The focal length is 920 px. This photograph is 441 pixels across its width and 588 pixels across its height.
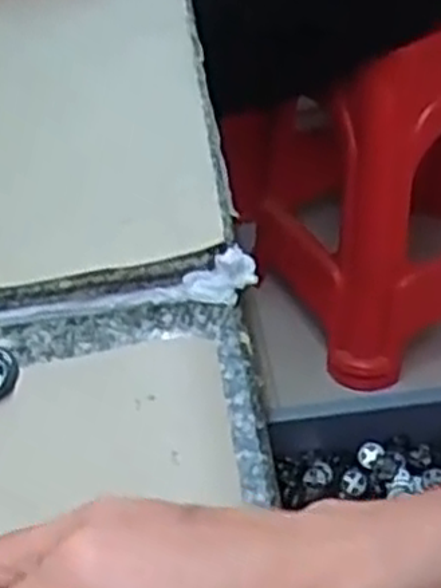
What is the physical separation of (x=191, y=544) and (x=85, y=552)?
3.2 cm

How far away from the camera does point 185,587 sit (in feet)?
0.85

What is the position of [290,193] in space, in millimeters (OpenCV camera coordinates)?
(111, -155, 1519)

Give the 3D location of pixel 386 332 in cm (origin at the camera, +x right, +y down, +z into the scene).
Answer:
(24.7, 6.0, 138.2)

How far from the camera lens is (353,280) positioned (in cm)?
136.8

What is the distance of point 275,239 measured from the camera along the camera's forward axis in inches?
59.63

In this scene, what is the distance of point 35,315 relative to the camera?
1.620 ft

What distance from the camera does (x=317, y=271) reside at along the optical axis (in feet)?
4.57

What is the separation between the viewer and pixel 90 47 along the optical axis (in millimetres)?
746

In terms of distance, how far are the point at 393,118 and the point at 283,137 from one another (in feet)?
0.84

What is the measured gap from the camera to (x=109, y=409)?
43.2cm

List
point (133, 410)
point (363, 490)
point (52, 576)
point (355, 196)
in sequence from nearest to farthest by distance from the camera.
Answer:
point (52, 576) → point (133, 410) → point (363, 490) → point (355, 196)

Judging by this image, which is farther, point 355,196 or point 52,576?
point 355,196

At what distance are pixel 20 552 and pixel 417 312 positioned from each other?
3.720 feet

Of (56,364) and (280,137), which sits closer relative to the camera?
(56,364)

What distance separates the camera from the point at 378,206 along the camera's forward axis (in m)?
1.32

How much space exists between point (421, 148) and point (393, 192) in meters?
0.07

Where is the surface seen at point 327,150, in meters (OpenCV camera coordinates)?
(0.166, -0.216, 1.486)

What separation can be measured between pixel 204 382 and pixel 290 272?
3.400 ft

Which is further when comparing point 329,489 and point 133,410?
point 329,489

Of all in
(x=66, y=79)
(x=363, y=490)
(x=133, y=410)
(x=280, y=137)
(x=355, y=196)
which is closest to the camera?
(x=133, y=410)

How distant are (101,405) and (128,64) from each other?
38.0cm

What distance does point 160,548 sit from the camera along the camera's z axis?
265mm
